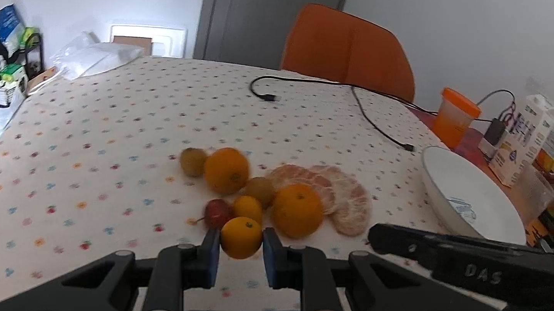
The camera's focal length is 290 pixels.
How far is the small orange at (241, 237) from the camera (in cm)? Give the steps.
Actual size ≈ 2.2 cm
Endpoints: (241, 216), (241, 259)
Size in pixels = 259 - 216 = 43 px
Depth = focal length · actual size / size in pixels = 290 · 2.2 / 43 = 14.8 cm
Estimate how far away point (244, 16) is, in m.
1.559
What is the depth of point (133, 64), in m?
0.449
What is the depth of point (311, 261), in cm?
9.2
